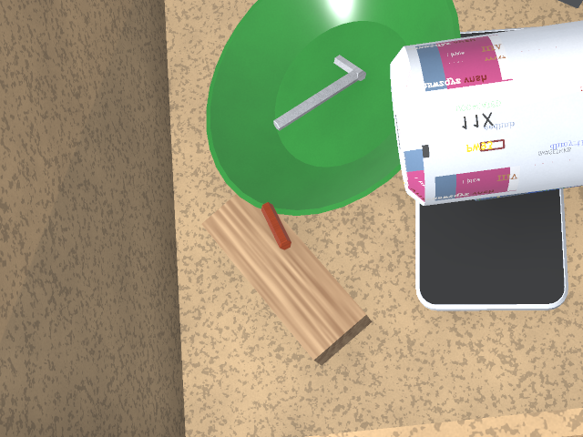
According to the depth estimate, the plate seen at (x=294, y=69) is 50.7 cm from the camera.
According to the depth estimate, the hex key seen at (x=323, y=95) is 46.7 cm from the camera.
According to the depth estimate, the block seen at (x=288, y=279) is 46.1 cm from the camera.
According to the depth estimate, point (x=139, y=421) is 41.2 cm from the camera.
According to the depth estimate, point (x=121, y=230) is 42.5 cm from the camera.
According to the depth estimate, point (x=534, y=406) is 43.7 cm from the camera.
